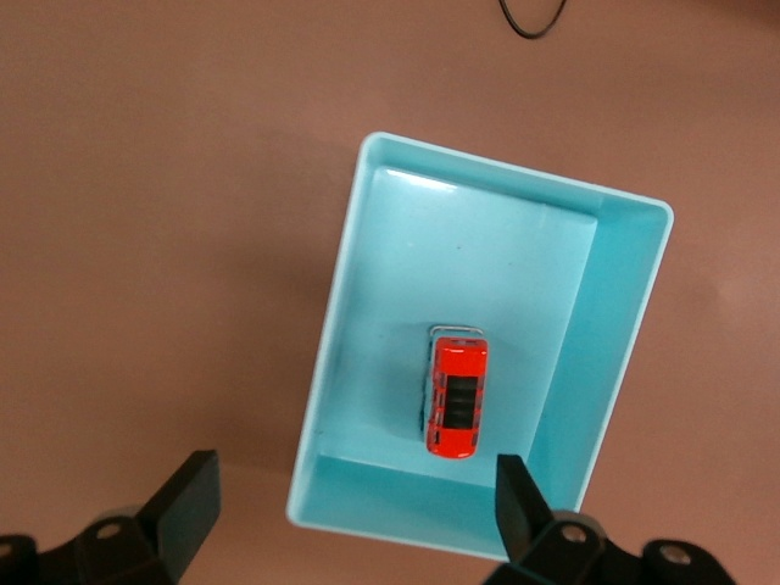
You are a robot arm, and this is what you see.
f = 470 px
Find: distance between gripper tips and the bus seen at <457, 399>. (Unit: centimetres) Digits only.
25.9

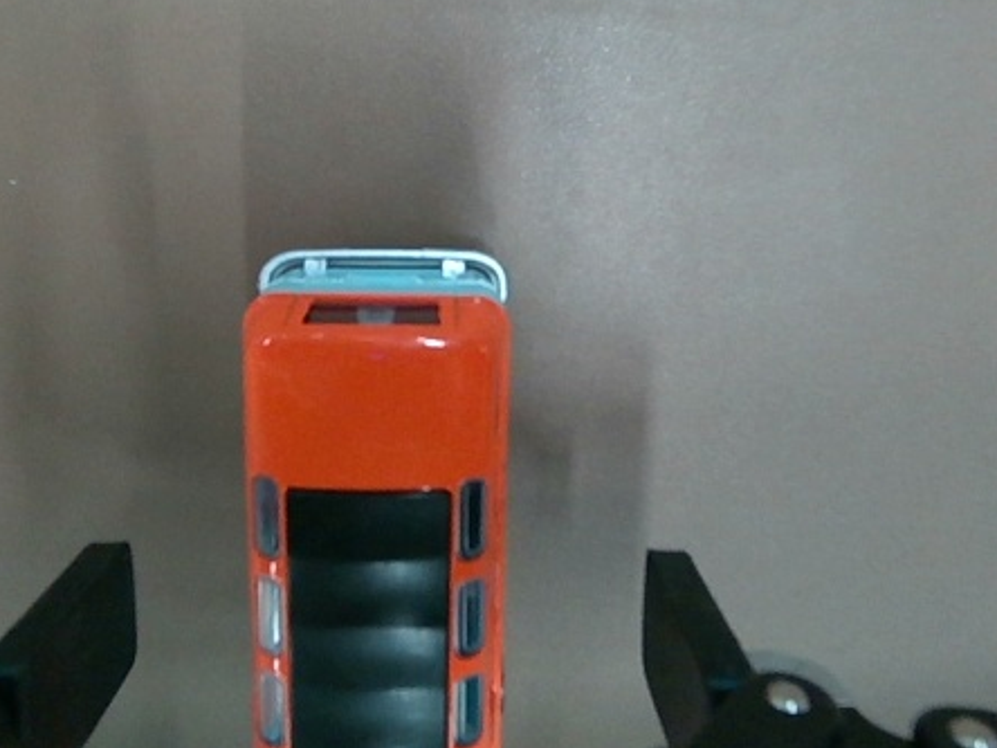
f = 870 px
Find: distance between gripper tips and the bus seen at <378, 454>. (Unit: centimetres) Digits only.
3.6

